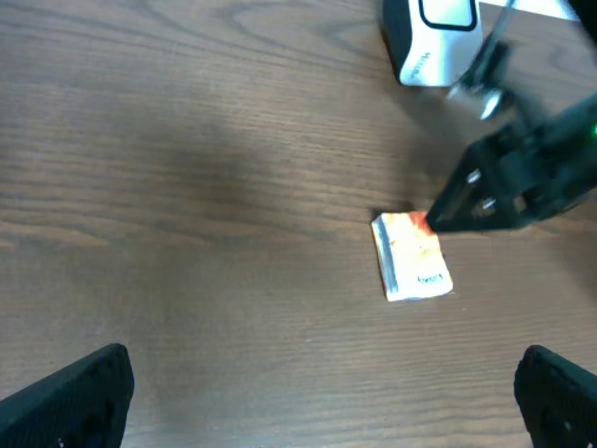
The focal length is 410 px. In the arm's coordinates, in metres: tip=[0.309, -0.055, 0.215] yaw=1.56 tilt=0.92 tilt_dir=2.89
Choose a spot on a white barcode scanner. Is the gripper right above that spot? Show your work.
White barcode scanner: pixel (429, 26)
Where the gripper would land: (230, 394)
Offset right in the image ≈ 0.156 m
Offset up in the image ≈ 0.340 m
Image right, in the arm's axes = (cos(yaw), sin(yaw)) = (cos(1.56), sin(1.56)) = (0.011, 1.000)
Image up, in the arm's axes = (-sin(yaw), cos(yaw)) = (-1.000, 0.011)
Move = offset right * image right + offset up * image up = 0.156 * (0.011, 1.000) + 0.340 * (-1.000, 0.011) = (-0.338, 0.160) m
Goal = tip + move = (0.309, -0.055) + (-0.338, 0.160) = (-0.029, 0.105) m
Distance to move = sqrt((-0.338)^2 + 0.160^2) = 0.374 m
Lined up (within 0.02 m)? 0.374 >= 0.02, so no
